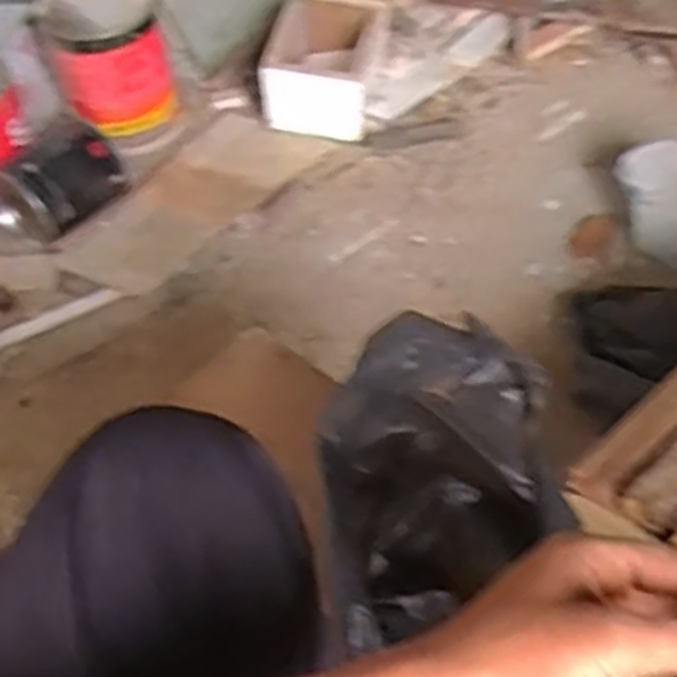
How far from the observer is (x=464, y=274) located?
3.564 feet

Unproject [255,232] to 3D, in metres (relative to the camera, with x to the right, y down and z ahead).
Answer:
(-0.097, -0.125, 1.170)

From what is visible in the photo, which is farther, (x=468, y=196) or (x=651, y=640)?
(x=468, y=196)

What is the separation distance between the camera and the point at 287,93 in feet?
4.116

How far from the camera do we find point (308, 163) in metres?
1.248

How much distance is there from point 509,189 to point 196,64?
503 mm

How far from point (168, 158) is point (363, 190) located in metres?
0.266

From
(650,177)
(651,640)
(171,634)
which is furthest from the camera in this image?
(650,177)

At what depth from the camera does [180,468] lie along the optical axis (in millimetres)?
454

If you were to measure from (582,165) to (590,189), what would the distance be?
0.141 feet

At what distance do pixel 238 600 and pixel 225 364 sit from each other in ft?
1.063

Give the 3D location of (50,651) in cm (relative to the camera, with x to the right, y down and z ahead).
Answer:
(-11.7, 12.7, 41.2)

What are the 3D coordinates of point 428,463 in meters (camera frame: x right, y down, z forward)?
(0.058, 0.080, 0.637)

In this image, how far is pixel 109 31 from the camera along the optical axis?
1.248 metres

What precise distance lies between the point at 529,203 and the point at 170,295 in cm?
43.2

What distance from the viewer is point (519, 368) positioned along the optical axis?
23.89 inches

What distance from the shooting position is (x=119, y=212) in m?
1.190

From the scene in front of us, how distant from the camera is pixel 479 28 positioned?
1.405 m

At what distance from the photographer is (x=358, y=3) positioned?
128.0 centimetres

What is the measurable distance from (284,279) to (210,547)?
2.312 feet

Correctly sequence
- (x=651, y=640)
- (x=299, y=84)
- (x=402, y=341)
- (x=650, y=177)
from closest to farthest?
(x=651, y=640) < (x=402, y=341) < (x=650, y=177) < (x=299, y=84)

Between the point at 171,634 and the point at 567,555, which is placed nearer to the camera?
the point at 567,555

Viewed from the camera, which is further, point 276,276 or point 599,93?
point 599,93
